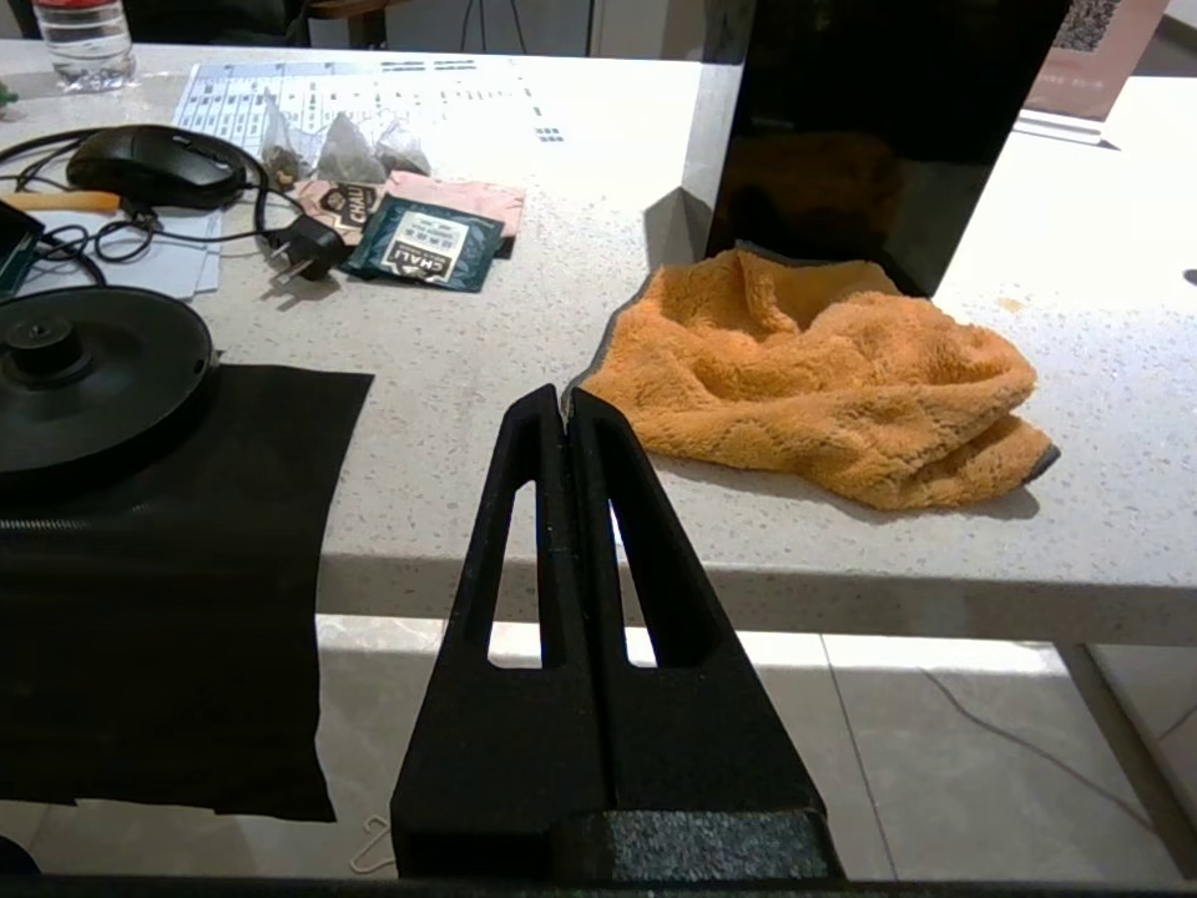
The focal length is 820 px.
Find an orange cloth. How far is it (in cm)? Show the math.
Position in the image: (816, 362)
Endpoints: (613, 321), (1038, 427)
Size in pixels = √((1038 − 613)² + (427 − 321)²) = 438 px
Real size ≈ 18.7 cm
Depth = focal length × real size ÷ size in pixels = 820 × 18.7 ÷ 438 = 35.0 cm
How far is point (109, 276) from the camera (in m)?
0.445
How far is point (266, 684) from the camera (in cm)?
32.5
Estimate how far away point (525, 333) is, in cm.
42.1
